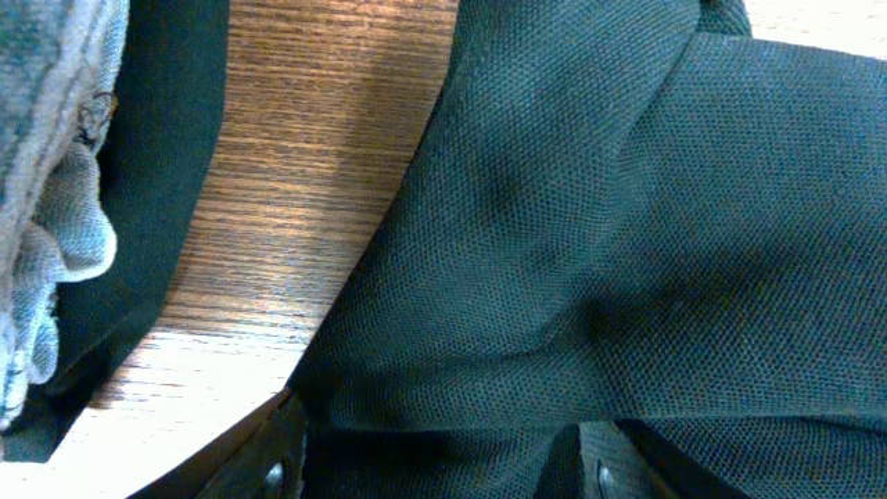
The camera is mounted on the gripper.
With x growing to the right, is centre_x minus the dark fabric at (624,264)'s x less than zero?
=> yes
Should the operator aim the camera further right or left to frame the cloth at (60,47) in the middle?
=> left
